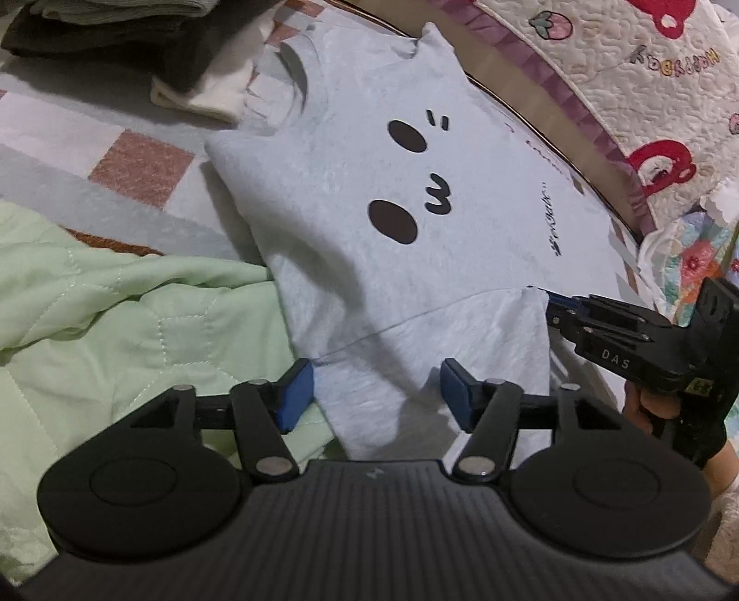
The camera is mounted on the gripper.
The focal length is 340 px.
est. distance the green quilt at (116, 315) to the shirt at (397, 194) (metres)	0.233
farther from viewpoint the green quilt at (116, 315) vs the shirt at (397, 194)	shirt
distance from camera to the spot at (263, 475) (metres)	0.059
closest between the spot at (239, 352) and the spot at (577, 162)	spot at (239, 352)
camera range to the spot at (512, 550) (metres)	0.040
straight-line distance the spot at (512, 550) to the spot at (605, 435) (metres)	0.040
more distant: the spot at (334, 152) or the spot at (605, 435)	spot at (334, 152)
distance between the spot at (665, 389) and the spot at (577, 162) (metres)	0.644
